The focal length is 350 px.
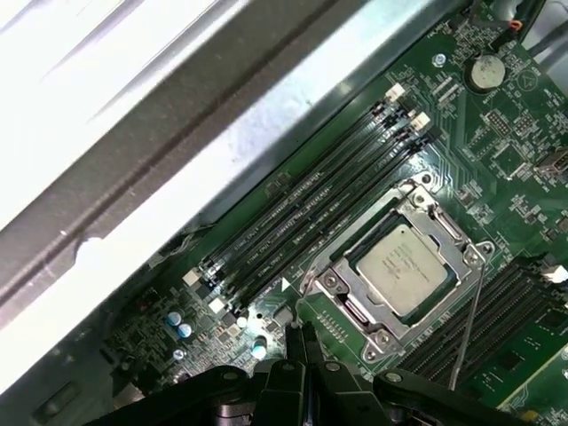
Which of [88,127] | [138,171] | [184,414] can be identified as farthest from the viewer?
[88,127]

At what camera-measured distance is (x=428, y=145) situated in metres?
0.205

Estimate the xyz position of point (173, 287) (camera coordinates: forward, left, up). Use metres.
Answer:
(0.205, 0.063, -0.040)

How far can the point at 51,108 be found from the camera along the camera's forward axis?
0.217 metres

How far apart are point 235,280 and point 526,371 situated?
0.162m

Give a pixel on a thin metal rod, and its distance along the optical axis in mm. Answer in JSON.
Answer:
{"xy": [470, 324], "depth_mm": 199}

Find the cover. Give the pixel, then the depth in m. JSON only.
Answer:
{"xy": [425, 212], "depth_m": 0.200}

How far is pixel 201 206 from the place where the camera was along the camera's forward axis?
0.056 m

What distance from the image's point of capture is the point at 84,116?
0.713ft

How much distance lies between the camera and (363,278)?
0.656 feet

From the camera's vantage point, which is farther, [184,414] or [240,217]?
[240,217]

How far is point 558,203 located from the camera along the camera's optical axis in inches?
8.20

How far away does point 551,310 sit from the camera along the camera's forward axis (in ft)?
0.658

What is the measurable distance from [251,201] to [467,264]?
0.427ft

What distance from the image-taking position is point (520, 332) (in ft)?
0.668

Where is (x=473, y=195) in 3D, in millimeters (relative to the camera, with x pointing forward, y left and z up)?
(207, -113, 14)

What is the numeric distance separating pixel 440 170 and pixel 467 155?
0.018 m

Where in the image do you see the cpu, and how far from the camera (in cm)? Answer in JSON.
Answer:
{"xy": [408, 267], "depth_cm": 19.9}

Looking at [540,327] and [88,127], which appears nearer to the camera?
[540,327]

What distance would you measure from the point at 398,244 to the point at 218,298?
0.341ft
